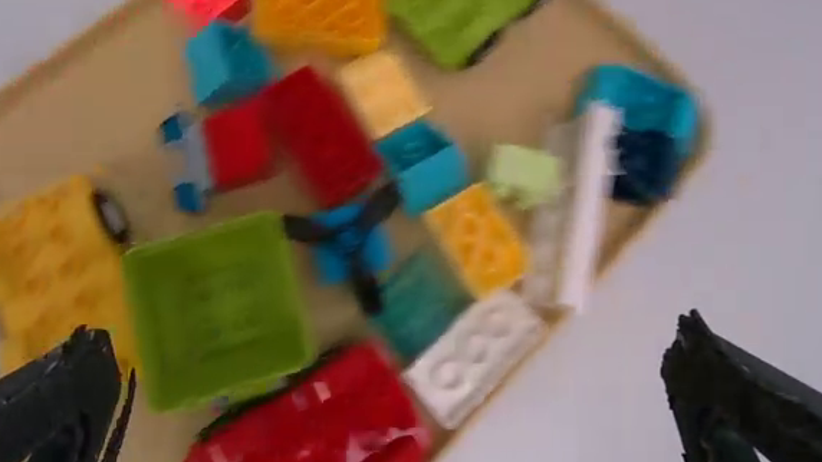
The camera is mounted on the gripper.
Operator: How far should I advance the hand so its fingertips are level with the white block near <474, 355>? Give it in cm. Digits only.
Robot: 12.1
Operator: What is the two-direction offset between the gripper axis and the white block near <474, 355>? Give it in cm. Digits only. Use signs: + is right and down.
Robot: [4.2, 12.2]
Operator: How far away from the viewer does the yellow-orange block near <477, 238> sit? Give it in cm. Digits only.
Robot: 26.4
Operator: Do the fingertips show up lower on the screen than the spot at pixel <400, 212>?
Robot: yes
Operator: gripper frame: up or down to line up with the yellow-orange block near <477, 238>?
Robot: down
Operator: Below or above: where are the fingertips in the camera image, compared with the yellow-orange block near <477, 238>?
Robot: below
